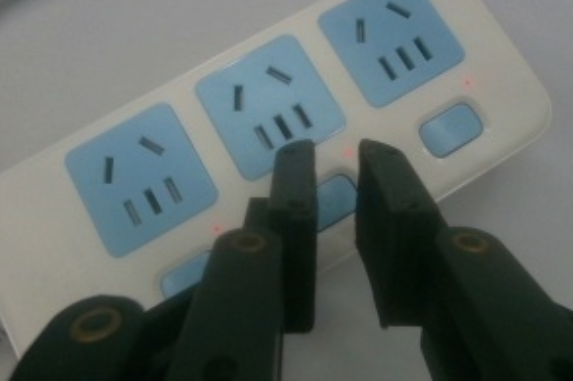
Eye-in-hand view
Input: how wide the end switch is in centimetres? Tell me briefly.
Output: Somewhere near 1.2 centimetres.
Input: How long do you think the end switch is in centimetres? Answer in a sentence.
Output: That's around 1.8 centimetres.
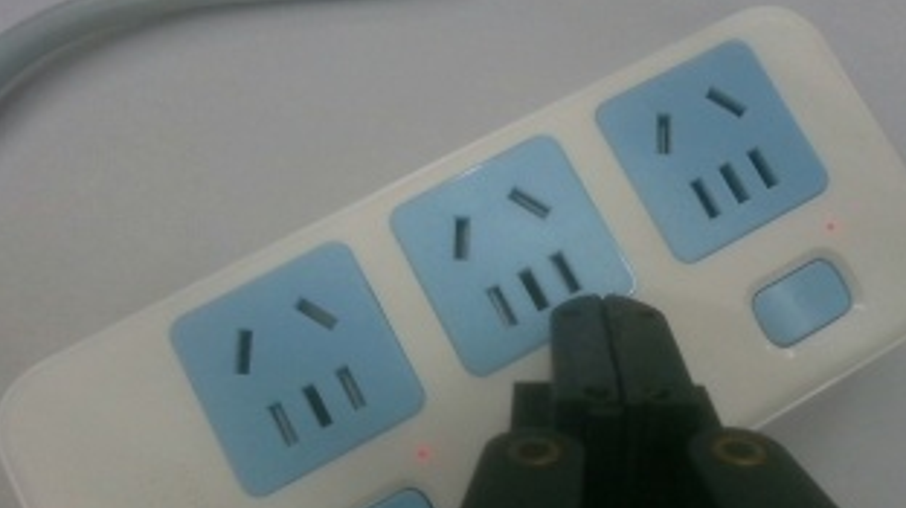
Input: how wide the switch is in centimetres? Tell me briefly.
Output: Somewhere near 1.1 centimetres.
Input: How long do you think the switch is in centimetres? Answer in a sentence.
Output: That's around 1.8 centimetres.
